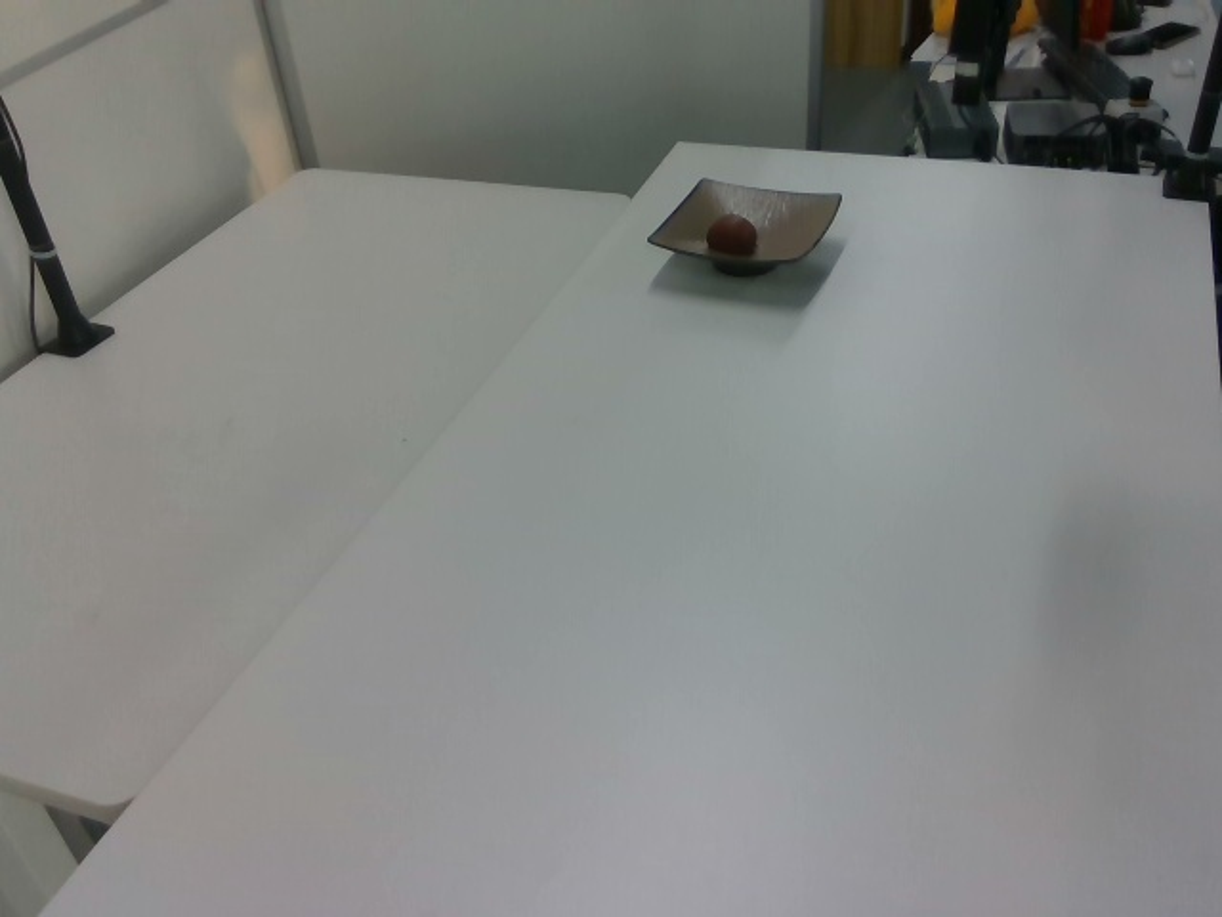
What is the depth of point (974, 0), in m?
0.881
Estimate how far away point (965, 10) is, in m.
0.886
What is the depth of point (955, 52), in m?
0.903
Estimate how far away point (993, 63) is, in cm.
100.7
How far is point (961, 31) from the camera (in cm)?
91.8
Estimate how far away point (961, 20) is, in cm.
89.0
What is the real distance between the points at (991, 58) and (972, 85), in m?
0.099
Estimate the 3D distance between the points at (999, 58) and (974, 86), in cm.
9.3
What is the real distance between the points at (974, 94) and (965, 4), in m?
0.078
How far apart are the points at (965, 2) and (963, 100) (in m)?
0.081
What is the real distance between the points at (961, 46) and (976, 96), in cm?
5.2
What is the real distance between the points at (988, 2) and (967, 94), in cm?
7.6
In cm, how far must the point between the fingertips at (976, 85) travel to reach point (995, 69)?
4.4
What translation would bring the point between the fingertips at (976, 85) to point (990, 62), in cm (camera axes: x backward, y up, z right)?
-2.7, 2.8, 2.0
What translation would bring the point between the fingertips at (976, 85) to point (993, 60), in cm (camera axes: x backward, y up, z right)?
-2.5, 2.9, 2.3
